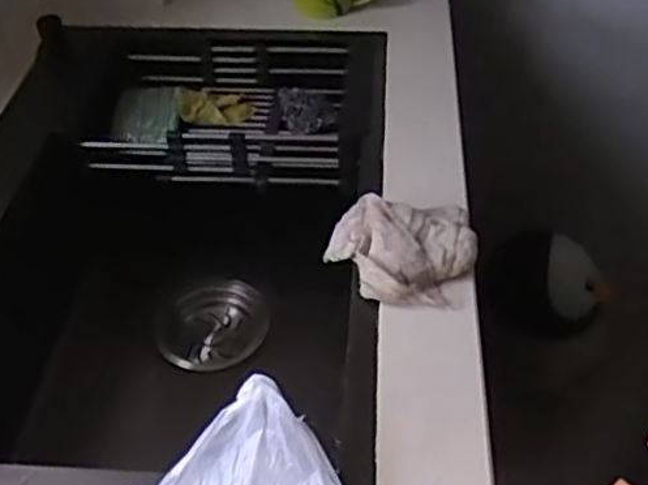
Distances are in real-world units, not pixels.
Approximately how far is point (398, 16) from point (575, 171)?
0.73 meters

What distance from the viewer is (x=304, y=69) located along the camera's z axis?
1.08m

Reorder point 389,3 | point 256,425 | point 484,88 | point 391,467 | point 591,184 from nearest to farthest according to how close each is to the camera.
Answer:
1. point 256,425
2. point 391,467
3. point 389,3
4. point 484,88
5. point 591,184

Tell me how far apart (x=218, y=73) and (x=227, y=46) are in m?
0.04

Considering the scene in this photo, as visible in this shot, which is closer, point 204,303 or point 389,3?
point 204,303

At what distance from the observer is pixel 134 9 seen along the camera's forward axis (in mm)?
1174

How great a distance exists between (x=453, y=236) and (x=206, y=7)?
630mm

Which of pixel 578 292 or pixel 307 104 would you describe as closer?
pixel 307 104

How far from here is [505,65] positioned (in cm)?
146.9

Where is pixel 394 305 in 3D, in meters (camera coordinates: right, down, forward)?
(0.063, 0.056, 0.686)

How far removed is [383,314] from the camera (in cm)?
69.0

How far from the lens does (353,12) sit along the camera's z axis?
1.11 m

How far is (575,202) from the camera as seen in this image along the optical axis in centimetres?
174.9

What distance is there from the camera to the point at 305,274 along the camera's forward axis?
1015 mm

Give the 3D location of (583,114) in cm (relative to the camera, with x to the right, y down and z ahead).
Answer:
(53.4, -26.4, 157.0)

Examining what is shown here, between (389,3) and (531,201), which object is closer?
(389,3)

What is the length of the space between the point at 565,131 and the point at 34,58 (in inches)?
42.57

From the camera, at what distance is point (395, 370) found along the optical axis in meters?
0.70

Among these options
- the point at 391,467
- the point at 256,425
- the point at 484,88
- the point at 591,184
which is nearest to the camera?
the point at 256,425

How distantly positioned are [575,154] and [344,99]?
78.7 cm

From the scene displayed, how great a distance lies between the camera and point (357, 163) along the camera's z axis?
0.93m

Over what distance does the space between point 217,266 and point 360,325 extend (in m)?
0.37

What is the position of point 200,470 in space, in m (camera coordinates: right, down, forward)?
(-0.088, 0.161, 0.552)
